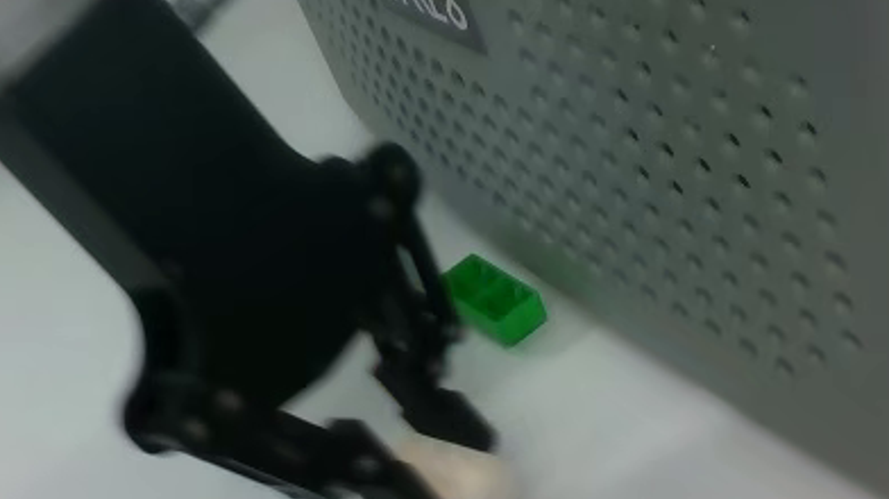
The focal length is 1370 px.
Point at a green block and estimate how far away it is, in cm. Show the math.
Pixel: (493, 300)
Opposite edges: (477, 327), (509, 274)
Size in the image = √((509 - 477)² + (327 - 274)²) = 62 px
Physical size ≈ 1.8 cm
Depth = focal length · physical size / size in the image = 1370 · 1.8 / 62 = 39.8 cm
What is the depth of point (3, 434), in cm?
45.9
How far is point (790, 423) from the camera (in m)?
0.314
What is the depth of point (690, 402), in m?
0.346
